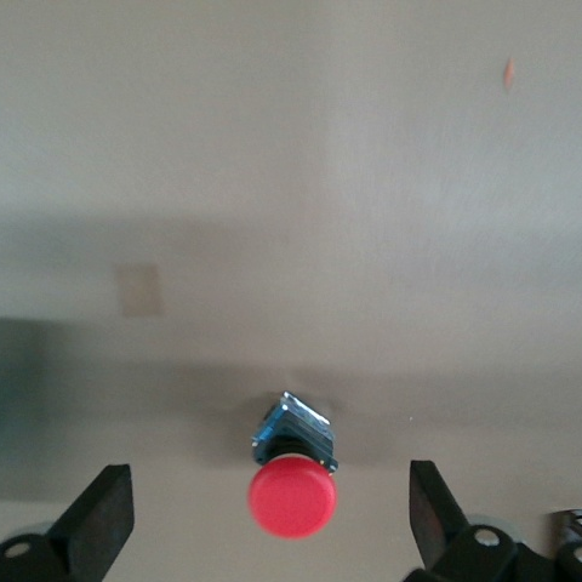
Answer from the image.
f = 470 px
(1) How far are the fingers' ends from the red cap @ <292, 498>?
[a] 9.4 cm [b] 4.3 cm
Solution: b
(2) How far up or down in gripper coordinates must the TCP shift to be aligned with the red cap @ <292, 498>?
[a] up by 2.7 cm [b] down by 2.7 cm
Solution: b
